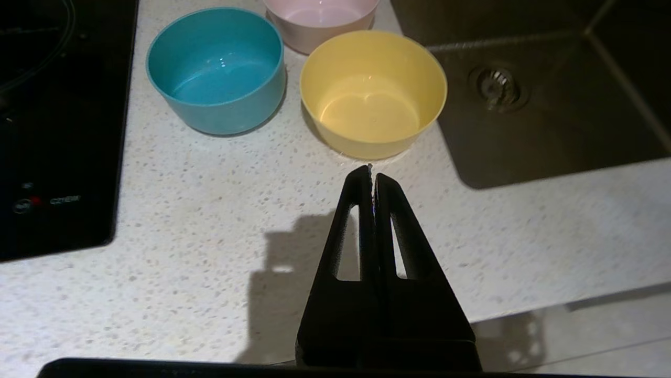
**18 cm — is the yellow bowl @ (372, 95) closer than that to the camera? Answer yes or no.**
no

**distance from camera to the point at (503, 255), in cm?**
25.8 cm

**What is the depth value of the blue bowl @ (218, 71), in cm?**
33.2 cm

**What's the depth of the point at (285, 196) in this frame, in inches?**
11.1 in

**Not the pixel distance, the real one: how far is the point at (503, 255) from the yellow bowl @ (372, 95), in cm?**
18.3 cm

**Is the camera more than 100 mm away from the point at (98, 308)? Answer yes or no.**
yes

